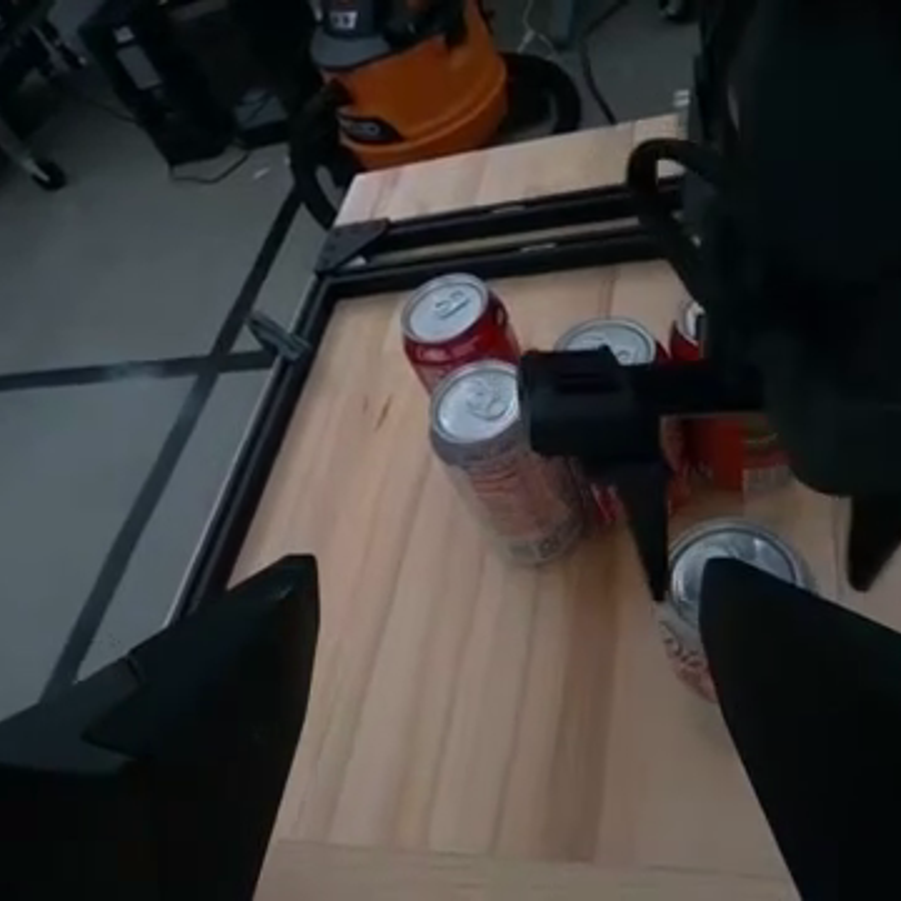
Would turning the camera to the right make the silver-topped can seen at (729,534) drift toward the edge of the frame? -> no
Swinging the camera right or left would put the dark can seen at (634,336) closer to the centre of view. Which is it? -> right
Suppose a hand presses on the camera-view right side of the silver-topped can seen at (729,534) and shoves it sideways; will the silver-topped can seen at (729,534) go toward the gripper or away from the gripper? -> toward the gripper
